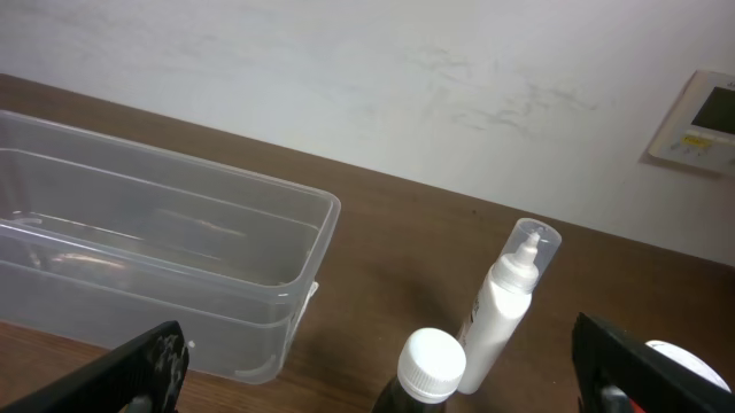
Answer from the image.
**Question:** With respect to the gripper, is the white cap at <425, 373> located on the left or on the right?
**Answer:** Right

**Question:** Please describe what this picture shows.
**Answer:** The picture shows a brown tabletop against a pale wall, holding a plastic bin, a slender bottle with a transparent cover, a dark bottle with a lid, and a partly visible round-topped item, with dark gripper fingers at the lower edge and a device with a screen at the upper right.

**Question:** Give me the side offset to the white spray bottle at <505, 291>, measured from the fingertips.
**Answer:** Right by 92 millimetres

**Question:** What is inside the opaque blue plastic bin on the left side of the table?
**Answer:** The bin is clear, not opaque blue, and appears empty.

